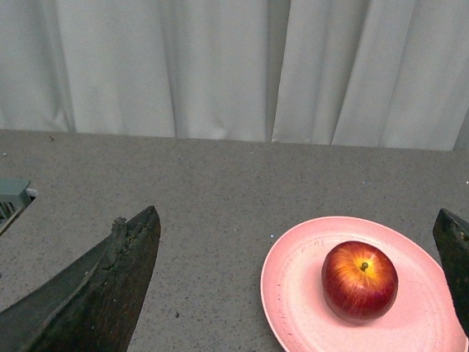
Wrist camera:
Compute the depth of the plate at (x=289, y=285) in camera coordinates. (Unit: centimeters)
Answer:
39.9
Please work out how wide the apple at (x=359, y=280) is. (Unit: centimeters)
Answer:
7.9
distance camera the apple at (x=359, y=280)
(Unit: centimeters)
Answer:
33.4
